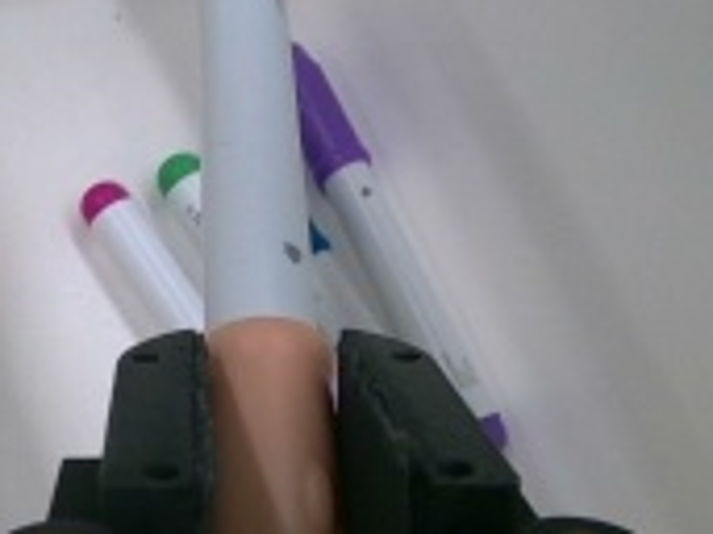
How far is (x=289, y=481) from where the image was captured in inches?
3.61

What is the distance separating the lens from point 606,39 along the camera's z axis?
199 millimetres

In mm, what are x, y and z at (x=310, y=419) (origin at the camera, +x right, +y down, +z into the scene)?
(-5, 16, 97)

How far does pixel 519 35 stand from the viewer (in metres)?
0.221

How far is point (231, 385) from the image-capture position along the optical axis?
3.93 inches

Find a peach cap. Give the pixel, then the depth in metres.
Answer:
(277,477), 0.092 metres

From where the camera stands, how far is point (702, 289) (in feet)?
0.635

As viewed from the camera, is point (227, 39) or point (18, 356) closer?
point (227, 39)

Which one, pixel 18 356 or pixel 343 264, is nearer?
pixel 18 356

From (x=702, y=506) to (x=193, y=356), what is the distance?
5.83 inches

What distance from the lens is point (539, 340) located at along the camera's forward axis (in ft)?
0.805

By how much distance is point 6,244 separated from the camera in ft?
0.799

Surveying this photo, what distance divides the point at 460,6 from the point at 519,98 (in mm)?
28

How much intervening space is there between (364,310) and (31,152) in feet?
0.352

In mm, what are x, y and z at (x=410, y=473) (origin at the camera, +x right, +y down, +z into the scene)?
(4, 17, 77)

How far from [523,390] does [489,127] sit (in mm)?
70

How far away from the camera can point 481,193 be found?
252 millimetres

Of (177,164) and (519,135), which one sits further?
(177,164)
